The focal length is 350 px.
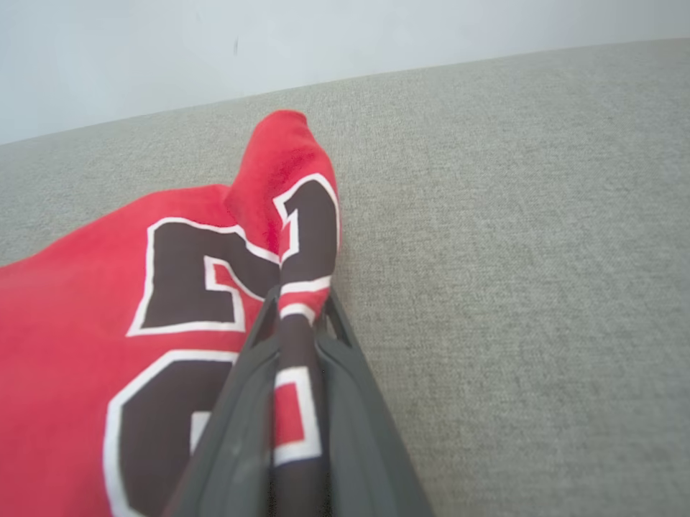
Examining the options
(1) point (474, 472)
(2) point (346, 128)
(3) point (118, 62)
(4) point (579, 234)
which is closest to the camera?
(1) point (474, 472)

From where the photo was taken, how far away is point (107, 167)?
0.236 m

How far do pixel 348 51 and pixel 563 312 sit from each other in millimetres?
403

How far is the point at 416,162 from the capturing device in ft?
0.624

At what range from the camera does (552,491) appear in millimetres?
92

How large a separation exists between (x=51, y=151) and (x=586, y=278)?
378 mm

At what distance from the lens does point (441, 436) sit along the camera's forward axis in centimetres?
10.3

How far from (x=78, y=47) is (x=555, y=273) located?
21.60 inches

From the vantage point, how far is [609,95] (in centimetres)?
22.0

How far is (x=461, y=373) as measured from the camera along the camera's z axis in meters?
0.115

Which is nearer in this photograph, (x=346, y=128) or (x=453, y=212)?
(x=453, y=212)

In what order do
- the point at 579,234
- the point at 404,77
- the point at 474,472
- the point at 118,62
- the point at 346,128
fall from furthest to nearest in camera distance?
the point at 118,62, the point at 404,77, the point at 346,128, the point at 579,234, the point at 474,472

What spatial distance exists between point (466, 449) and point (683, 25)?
552 millimetres

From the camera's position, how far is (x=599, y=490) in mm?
92

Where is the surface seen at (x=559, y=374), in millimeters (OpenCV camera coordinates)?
(67, 36, 112)

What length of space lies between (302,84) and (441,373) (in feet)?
1.401

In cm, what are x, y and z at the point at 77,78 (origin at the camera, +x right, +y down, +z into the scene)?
(-34.4, -23.3, 43.0)

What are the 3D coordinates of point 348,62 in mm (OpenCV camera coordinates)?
(3, -233, 434)

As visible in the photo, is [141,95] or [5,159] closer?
[5,159]

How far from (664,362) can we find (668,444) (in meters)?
0.025

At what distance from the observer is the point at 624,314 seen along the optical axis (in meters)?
0.123

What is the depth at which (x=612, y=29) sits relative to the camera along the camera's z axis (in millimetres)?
412
